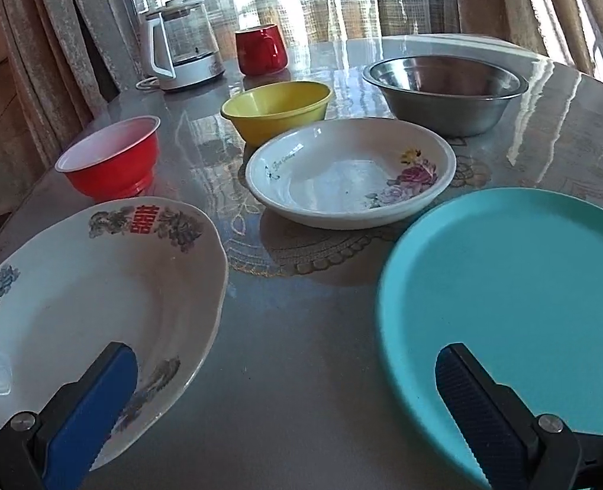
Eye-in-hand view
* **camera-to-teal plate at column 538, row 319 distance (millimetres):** 152
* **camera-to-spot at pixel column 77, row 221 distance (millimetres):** 226
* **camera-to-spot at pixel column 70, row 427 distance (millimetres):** 63
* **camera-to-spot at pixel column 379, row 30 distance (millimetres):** 1014
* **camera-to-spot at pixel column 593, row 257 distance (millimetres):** 170
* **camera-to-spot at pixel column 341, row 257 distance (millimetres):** 216
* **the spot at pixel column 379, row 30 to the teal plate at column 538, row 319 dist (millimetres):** 1139
